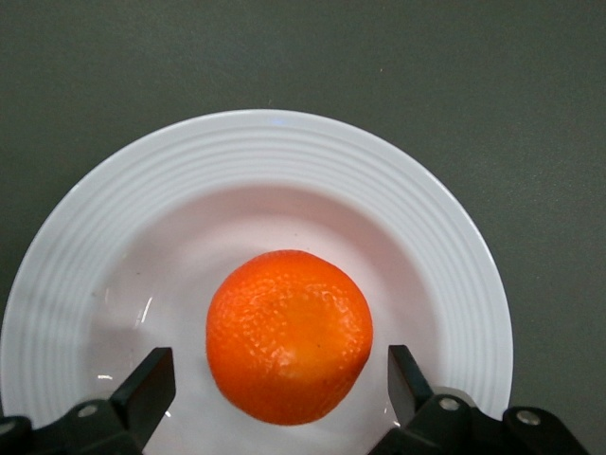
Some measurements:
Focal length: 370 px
How far from the camera would you say the orange near [289, 336] is? Answer: Looks like 12.6 centimetres.
How far does the plate near [285, 153] lie from the point of view of this shot? Answer: Roughly 15.5 centimetres.
Next, the distance between the surface at [377, 64] and the plate near [285, 153]. Answer: That's roughly 7.6 centimetres.
Estimate how far from the lens the surface at [377, 64] is. Answer: About 18.7 centimetres from the camera.
More than 8 centimetres between the camera and the surface at [62, 175]? True or false? Answer: True
Which one's nearer, the surface at [86, 188] or the surface at [183, 409]? Answer: Closer: the surface at [86, 188]
I wonder if the surface at [285, 145] is further away from the camera than the surface at [284, 43]. True or false? Answer: False
Is the surface at [123, 273] more than 11 centimetres from where the picture was taken? True or false? Answer: True
